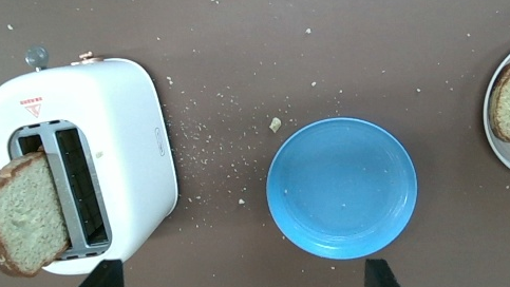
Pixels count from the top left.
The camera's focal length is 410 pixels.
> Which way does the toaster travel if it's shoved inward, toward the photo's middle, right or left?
right
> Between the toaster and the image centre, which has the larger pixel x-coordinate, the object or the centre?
the centre
